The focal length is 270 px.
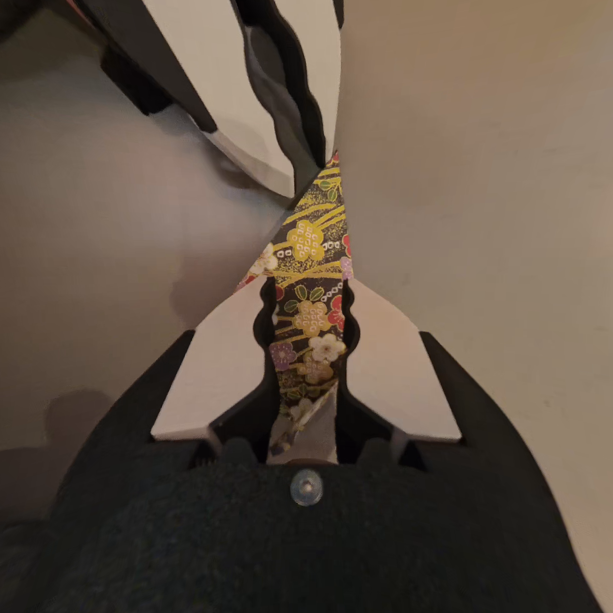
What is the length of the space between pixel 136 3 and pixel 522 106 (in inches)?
7.71

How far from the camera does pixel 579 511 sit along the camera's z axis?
17.5 cm

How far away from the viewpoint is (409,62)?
0.154 m

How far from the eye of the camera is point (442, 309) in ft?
0.548

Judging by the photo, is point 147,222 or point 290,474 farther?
point 147,222

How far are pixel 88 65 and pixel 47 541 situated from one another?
233mm

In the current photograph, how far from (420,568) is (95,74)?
0.849ft

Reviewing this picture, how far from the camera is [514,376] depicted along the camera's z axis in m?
0.169

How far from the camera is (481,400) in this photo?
7.0 centimetres

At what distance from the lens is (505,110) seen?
0.509ft

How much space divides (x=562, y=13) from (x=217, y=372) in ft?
0.868

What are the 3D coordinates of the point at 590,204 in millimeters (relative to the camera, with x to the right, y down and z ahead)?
(172, -61, 158)

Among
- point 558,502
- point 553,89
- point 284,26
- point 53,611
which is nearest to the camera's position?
point 53,611

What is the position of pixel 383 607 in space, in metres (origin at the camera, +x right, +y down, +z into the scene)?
(0.011, 0.042, 0.037)

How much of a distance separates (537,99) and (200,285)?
232mm

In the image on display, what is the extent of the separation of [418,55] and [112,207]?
0.206 m

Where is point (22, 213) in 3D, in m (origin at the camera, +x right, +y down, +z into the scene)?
(-0.178, -0.058, 0.169)

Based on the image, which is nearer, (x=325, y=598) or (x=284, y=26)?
(x=325, y=598)

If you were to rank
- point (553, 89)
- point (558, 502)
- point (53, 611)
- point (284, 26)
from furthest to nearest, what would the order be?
1. point (558, 502)
2. point (553, 89)
3. point (284, 26)
4. point (53, 611)

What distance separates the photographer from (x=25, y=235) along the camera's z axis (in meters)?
0.170

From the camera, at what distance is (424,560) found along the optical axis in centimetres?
4.1

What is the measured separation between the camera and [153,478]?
0.177 feet

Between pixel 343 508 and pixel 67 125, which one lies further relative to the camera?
pixel 67 125
